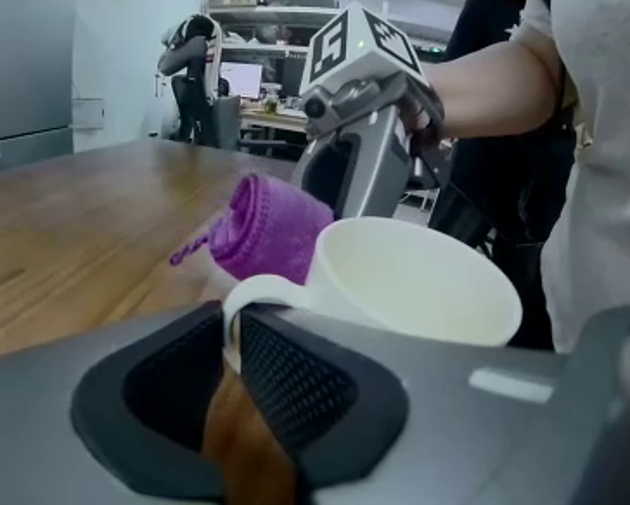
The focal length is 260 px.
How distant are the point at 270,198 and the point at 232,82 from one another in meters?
2.92

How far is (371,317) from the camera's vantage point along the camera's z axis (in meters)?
0.09

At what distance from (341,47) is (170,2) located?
8.891 feet

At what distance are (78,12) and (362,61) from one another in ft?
6.14

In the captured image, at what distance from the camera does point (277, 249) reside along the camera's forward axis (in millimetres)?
125

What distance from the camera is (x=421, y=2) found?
8.250ft

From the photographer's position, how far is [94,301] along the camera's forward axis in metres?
0.15

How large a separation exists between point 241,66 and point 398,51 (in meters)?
2.83

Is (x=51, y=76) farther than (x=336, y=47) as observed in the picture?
Yes

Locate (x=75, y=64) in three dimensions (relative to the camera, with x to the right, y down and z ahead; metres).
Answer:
(-1.382, -1.067, 0.818)

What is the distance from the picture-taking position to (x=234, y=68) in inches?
87.10

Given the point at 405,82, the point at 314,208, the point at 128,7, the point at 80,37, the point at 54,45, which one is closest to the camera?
the point at 314,208

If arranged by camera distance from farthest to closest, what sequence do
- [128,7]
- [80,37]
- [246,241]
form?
1. [128,7]
2. [80,37]
3. [246,241]

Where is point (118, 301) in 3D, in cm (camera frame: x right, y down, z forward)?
(-13.5, 4.4, 15.6)

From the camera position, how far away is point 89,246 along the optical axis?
0.18 m

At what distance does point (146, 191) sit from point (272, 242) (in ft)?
0.96

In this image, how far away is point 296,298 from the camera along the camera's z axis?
109 millimetres

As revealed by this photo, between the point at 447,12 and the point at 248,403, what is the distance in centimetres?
439.7

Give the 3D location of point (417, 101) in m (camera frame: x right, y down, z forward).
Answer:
(0.083, -0.104, 0.175)

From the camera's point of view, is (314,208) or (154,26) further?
(154,26)

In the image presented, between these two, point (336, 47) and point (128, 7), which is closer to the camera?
point (336, 47)

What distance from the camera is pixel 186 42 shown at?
2.920 ft

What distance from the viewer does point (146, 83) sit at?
5.133ft
